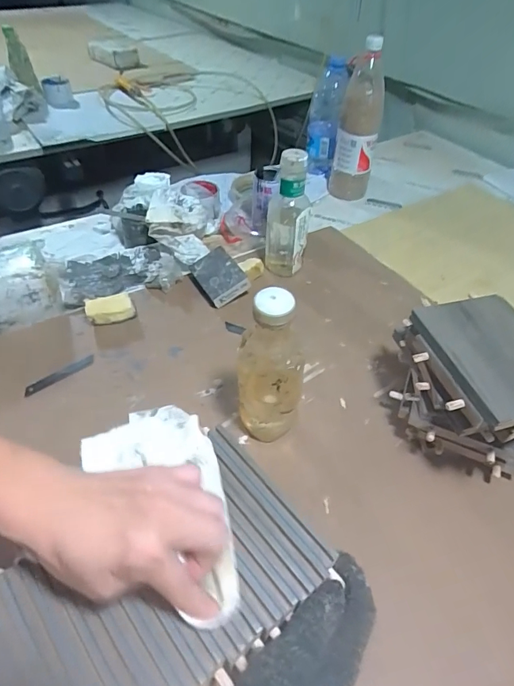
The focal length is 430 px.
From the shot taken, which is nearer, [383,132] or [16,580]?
[16,580]

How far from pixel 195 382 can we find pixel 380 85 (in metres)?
0.73

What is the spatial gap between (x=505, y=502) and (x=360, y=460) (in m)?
0.17

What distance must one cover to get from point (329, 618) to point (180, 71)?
1.72m

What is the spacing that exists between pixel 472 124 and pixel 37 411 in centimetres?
135.8

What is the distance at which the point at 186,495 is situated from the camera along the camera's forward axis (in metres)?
0.29

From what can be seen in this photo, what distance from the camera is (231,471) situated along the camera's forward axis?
1.249 feet

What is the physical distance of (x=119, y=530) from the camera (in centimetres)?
25.8

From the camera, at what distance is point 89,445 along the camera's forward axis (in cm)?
38.0

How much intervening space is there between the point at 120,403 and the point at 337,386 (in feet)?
0.96

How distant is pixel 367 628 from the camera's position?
1.024ft

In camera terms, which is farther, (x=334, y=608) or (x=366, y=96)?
(x=366, y=96)

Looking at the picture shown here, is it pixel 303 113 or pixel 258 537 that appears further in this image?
pixel 303 113

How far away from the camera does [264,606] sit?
307 millimetres

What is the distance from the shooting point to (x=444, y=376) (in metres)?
0.44

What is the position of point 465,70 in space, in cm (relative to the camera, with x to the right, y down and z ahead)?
(56.5, -73.6, 115.2)

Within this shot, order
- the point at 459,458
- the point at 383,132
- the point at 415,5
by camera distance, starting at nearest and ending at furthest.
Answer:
1. the point at 459,458
2. the point at 415,5
3. the point at 383,132

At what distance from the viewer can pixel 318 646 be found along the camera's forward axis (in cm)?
29.3

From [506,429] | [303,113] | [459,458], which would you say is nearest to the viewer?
[506,429]

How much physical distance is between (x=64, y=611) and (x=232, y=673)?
0.13m

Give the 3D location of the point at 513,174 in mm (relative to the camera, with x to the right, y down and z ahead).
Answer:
(647, -425, 1076)

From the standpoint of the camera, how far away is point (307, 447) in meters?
0.53

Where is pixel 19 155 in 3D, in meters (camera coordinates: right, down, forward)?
(-0.606, -0.477, 1.085)
